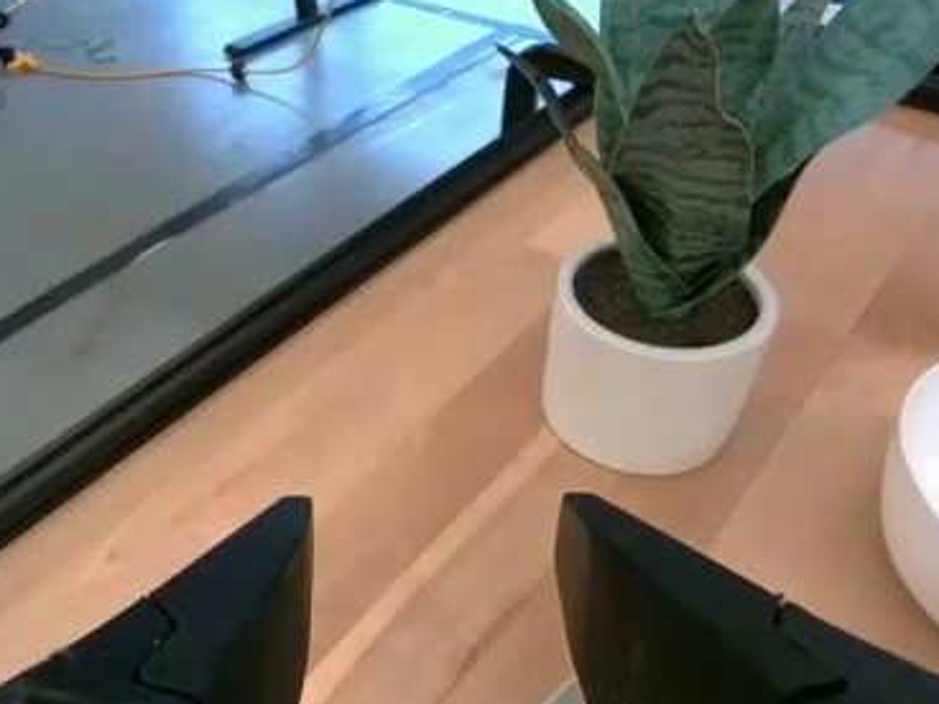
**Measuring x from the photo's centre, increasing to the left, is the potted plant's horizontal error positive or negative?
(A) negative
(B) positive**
(A) negative

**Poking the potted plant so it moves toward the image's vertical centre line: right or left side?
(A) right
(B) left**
(A) right

